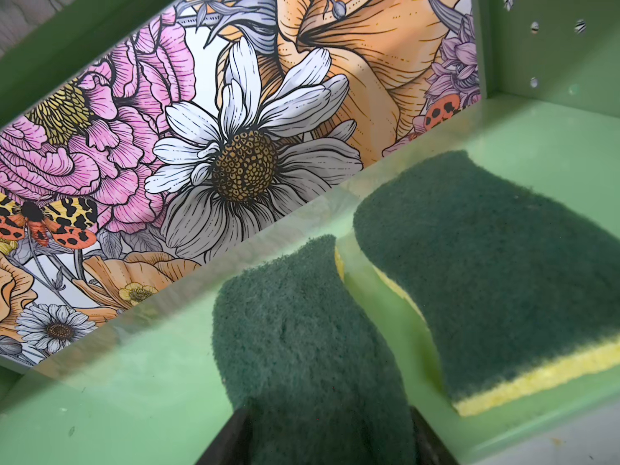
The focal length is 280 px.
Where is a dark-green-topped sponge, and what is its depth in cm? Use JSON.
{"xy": [540, 301], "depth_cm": 8.3}
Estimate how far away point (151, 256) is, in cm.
45.0
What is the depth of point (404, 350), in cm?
11.9
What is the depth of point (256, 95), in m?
0.346
